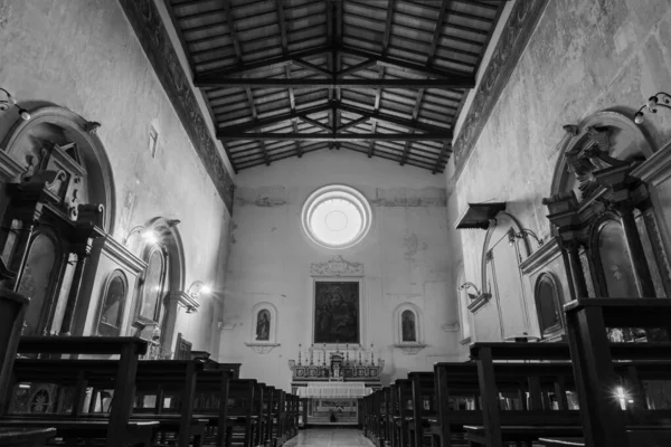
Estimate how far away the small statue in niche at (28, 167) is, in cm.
592.4
